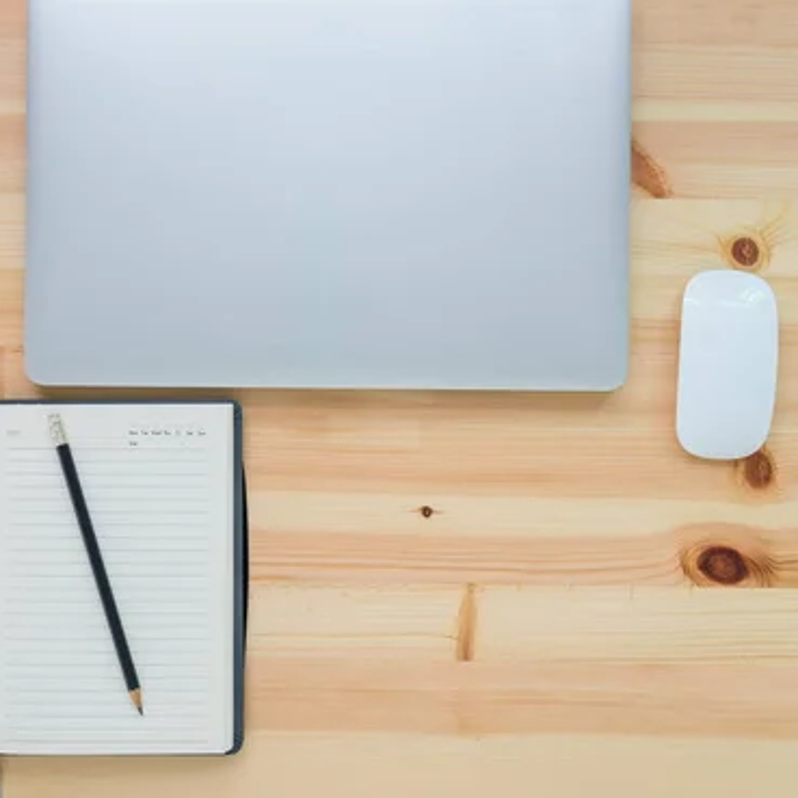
In the real world, how long is the white wireless mouse, in centimetres? Answer: About 11.1 cm
Tell me how wide the white wireless mouse is. Measure in centimetres. Answer: About 5.8 cm
will need to grip the black pencil, how wide is it
Measure in centimetres. Answer: About 0.7 cm
Please, the length of the black pencil, in centimetres? Answer: About 18.7 cm
